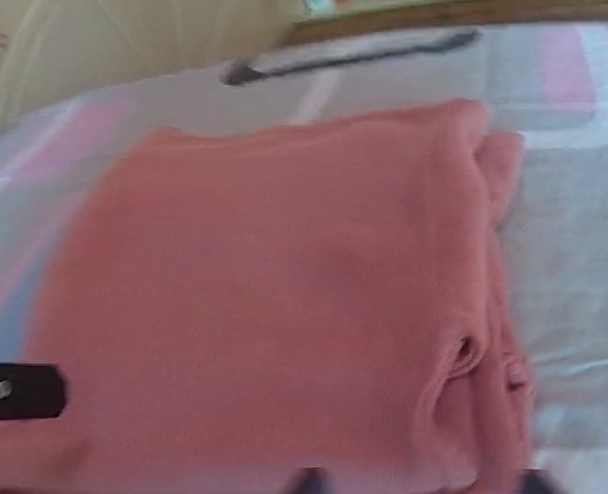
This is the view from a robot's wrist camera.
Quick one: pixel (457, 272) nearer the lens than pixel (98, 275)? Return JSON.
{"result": true}
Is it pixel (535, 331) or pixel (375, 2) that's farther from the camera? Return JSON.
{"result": "pixel (375, 2)"}
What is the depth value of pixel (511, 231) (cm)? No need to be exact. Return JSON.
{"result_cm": 31}
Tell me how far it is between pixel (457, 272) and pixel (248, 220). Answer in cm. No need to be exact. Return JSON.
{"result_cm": 12}
